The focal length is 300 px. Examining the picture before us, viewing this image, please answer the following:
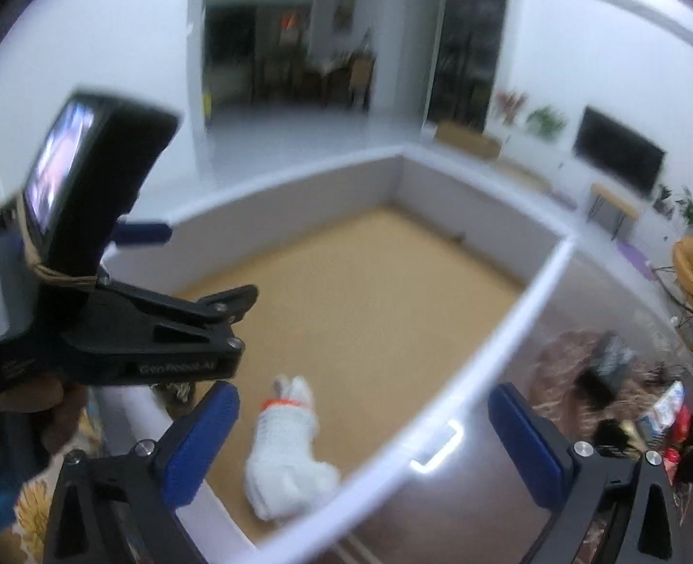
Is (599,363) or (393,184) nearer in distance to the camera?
(599,363)

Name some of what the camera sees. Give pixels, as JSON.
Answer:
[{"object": "white plush toy", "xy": [286, 455]}]

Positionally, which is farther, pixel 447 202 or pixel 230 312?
pixel 447 202

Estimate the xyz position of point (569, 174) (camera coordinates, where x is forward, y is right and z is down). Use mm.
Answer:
(2043, 2030, -1030)

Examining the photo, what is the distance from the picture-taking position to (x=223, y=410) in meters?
0.096

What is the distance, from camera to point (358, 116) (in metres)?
3.614

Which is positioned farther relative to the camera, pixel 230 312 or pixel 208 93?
pixel 208 93

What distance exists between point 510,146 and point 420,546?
3.251 meters

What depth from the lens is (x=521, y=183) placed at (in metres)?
2.194

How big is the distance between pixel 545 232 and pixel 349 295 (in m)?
0.277

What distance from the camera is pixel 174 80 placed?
144.1 centimetres

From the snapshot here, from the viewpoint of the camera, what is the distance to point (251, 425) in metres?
0.228

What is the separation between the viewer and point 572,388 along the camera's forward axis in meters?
0.259

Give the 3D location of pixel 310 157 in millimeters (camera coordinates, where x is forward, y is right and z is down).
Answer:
(2312, -309, -1034)

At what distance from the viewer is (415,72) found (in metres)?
3.230

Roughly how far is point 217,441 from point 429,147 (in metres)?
3.107

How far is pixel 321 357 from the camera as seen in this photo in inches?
11.26

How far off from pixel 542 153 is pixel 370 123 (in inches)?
81.43
